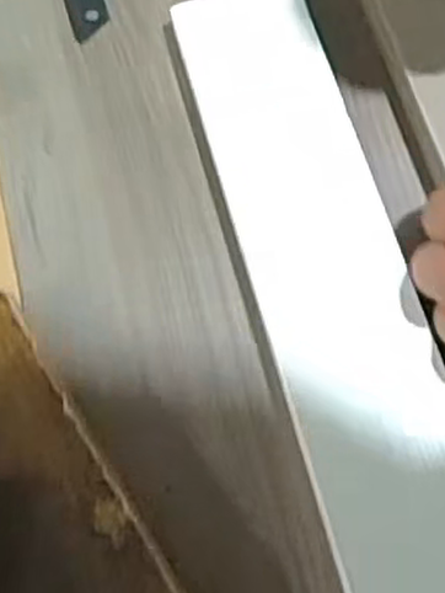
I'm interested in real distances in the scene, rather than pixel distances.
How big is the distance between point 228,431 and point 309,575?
0.173 ft

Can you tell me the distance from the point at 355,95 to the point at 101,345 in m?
0.14

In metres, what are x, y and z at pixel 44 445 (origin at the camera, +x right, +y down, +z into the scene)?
(-0.058, 0.047, 0.303)

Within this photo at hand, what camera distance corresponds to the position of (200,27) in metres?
0.35

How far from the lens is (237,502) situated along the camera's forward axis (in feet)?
1.04

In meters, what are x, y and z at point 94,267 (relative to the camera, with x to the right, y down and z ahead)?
(-0.047, -0.011, 0.331)

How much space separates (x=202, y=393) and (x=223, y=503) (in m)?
0.04

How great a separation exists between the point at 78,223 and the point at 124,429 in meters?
0.08

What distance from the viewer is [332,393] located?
0.31 m

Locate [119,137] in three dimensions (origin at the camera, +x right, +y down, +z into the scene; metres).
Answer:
(-0.041, -0.063, 0.346)

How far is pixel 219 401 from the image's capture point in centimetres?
32.2

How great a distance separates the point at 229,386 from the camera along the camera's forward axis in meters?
0.32

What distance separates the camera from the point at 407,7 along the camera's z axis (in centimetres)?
34.0

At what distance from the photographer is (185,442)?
12.47 inches

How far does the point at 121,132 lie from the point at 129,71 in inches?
1.08

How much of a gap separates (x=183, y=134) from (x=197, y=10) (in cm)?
5.2

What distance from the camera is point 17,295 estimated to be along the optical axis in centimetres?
32.7

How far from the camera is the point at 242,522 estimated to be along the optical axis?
314mm
